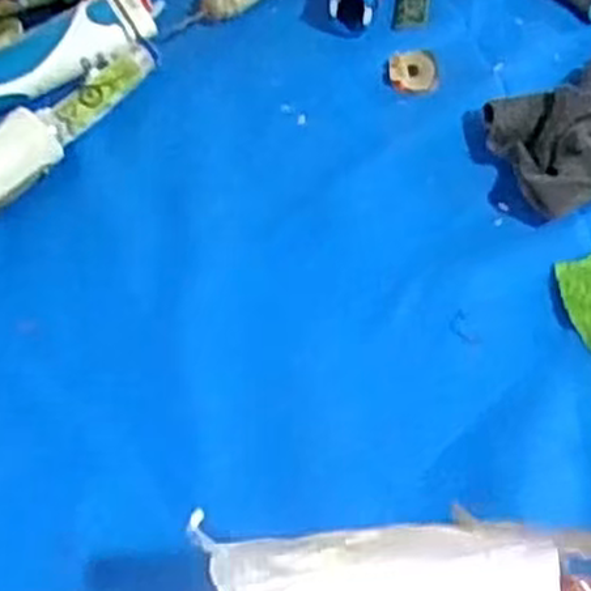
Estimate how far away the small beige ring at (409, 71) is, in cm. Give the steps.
Opposite edges: (387, 71), (437, 71)
Physical size ≈ 2.6 cm
Size in pixels = 437 − 387 = 50 px
Focal length ≈ 970 px
Distance = focal length × physical size ÷ size in pixels = 970 × 2.6 ÷ 50 = 50.4 cm
